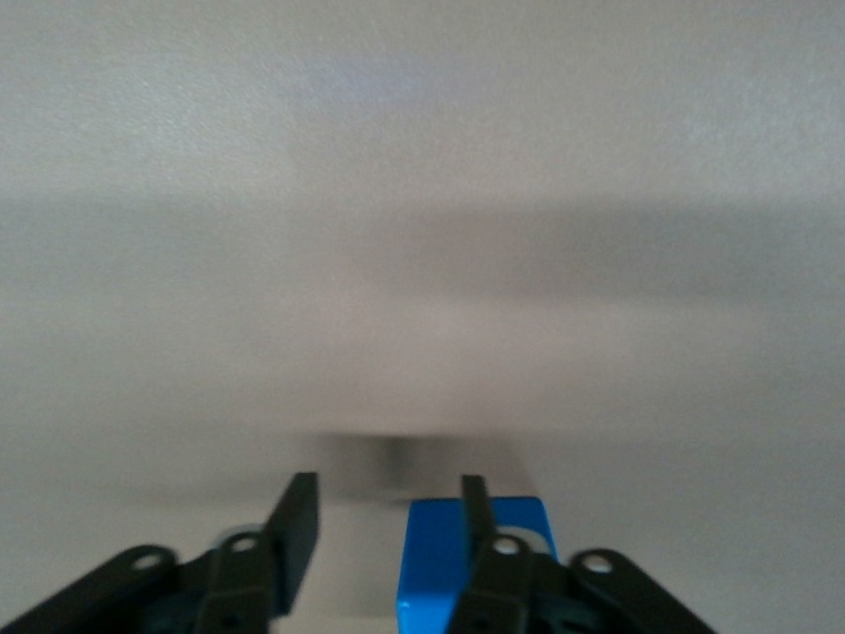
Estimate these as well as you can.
Operator: What distance lies between the blue block and the tips of the gripper, in m?
Robot: 0.022
